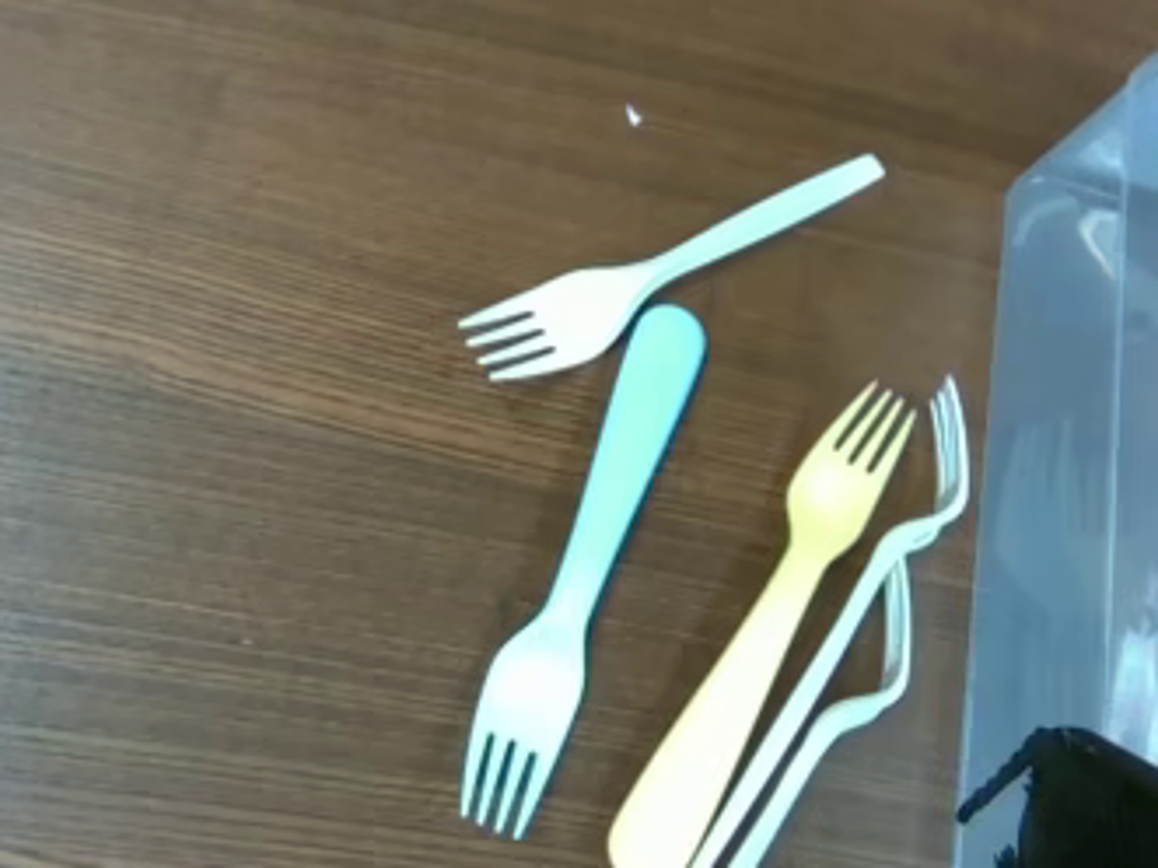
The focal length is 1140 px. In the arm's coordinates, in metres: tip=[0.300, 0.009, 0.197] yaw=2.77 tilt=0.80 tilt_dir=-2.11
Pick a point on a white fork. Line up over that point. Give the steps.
White fork: at (544, 330)
Where the gripper would land: (337, 775)
Offset right in the picture ~ 0.054 m
Offset up in the picture ~ 0.126 m
Picture right, in the arm's axes = (cos(yaw), sin(yaw)) = (cos(2.77), sin(2.77)) = (-0.932, 0.363)
Picture up, in the arm's axes = (-sin(yaw), cos(yaw)) = (-0.363, -0.932)
Move = offset right * picture right + offset up * picture up = 0.054 * (-0.932, 0.363) + 0.126 * (-0.363, -0.932) = (-0.096, -0.098) m
Goal = tip + move = (0.300, 0.009) + (-0.096, -0.098) = (0.204, -0.089) m
Length of the move = sqrt((-0.096)**2 + (-0.098)**2) = 0.137 m
Already lined up (within 0.02 m)? 0.137 >= 0.02, so no
